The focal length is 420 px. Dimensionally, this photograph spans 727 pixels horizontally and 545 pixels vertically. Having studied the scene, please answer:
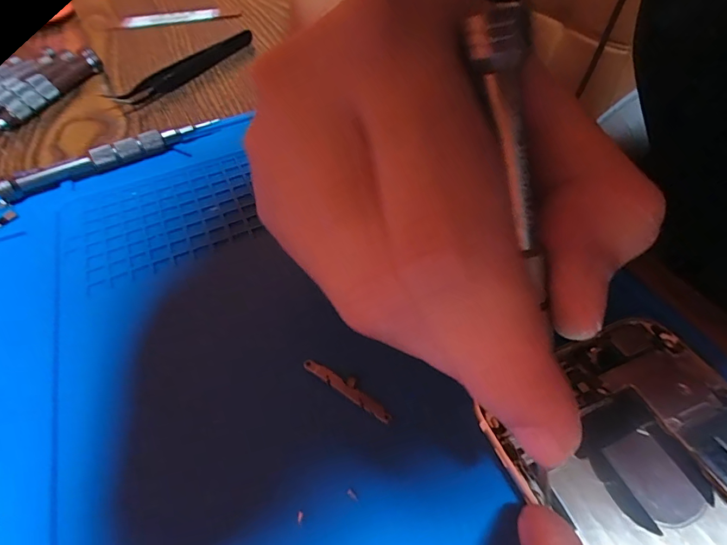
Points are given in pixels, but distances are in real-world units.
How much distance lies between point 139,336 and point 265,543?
0.277 feet

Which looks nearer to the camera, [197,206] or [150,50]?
[197,206]

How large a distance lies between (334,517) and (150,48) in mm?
343

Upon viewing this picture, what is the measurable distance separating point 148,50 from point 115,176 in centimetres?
16.0

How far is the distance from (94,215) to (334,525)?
165 millimetres

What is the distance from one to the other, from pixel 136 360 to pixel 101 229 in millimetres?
72

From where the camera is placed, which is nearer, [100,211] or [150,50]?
[100,211]

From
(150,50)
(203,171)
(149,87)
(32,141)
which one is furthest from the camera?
(150,50)

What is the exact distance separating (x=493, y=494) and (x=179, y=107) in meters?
0.259

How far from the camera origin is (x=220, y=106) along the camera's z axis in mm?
252

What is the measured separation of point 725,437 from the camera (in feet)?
0.360

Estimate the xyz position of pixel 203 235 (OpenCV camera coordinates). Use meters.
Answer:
(-0.067, -0.015, 0.175)

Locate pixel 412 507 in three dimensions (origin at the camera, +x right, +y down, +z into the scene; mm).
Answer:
(13, 60, 107)

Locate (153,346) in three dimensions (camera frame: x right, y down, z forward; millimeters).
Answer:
(-73, 26, 146)

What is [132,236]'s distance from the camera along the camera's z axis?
0.177m

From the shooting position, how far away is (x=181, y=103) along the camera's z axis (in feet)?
0.845

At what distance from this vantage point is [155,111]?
0.254m

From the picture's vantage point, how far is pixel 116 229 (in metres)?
0.181

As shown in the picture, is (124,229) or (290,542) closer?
(290,542)

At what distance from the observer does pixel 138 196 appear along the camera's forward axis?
195 mm

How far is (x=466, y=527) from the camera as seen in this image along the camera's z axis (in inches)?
4.04

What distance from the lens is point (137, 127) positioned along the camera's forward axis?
0.787 ft

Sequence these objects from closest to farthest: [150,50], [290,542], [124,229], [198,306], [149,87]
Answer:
1. [290,542]
2. [198,306]
3. [124,229]
4. [149,87]
5. [150,50]
